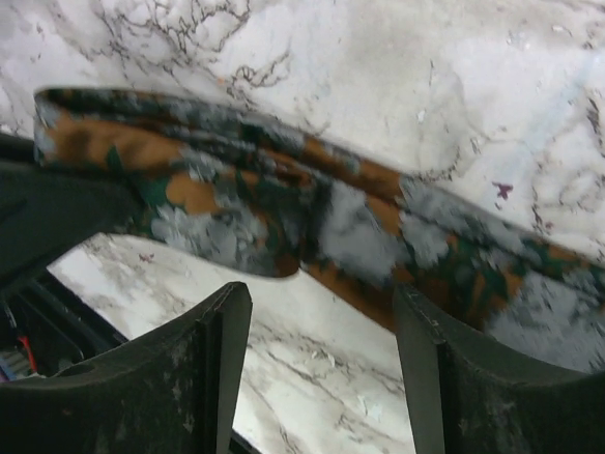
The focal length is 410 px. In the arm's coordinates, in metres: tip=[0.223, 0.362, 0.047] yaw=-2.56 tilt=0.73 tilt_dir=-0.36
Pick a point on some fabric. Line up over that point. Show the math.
Fabric: pixel (240, 190)
Spot straight below the gripper: (343, 274)
Error right in the picture ≈ -0.029 m
Error up in the picture ≈ 0.037 m
Picture right, in the arm's axes = (cos(yaw), sin(yaw)) = (cos(-2.56), sin(-2.56)) = (-0.836, -0.549)
Picture up, in the arm's axes = (-sin(yaw), cos(yaw)) = (0.549, -0.836)
Move = error right × picture right + error up × picture up = -0.029 × (-0.836, -0.549) + 0.037 × (0.549, -0.836) = (0.045, -0.015) m
New position = tip + move = (0.223, 0.362) + (0.045, -0.015) = (0.268, 0.347) m
Distance to move = √(0.045² + (-0.015)²) = 0.047 m
Lined up before moving (within 0.02 m)? 0.047 ≥ 0.02, so no
